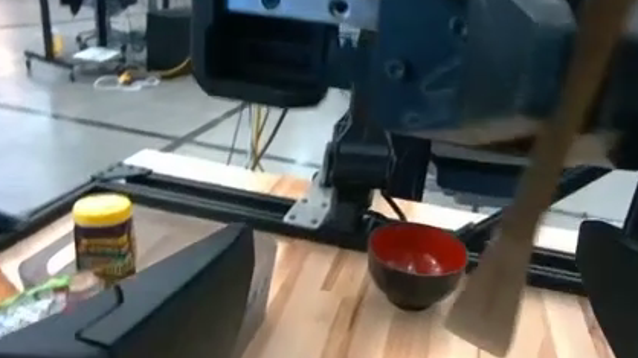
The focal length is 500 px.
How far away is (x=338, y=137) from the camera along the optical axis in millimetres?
615

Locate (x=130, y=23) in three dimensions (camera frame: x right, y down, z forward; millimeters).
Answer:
(-2032, -1700, 5534)

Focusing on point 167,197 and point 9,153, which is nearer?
point 167,197

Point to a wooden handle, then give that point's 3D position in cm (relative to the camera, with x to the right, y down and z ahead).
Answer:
(551, 166), at (5.0, -0.3, 10.1)

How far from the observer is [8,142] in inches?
125.97

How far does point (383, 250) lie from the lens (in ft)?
1.94

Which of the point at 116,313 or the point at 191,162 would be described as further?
the point at 191,162

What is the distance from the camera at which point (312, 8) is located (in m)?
0.14

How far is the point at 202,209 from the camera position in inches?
28.43

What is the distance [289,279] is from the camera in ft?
1.97

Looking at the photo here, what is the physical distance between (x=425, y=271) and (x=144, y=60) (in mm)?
5168

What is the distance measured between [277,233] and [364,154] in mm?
176

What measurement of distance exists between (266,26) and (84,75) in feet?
16.79

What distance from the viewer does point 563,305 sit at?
1.927ft

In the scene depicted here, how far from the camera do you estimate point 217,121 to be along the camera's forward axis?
3.92 meters

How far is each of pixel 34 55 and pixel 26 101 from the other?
106.8 centimetres

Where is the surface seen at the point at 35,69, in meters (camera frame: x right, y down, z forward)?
(-2.533, -0.997, 4.683)
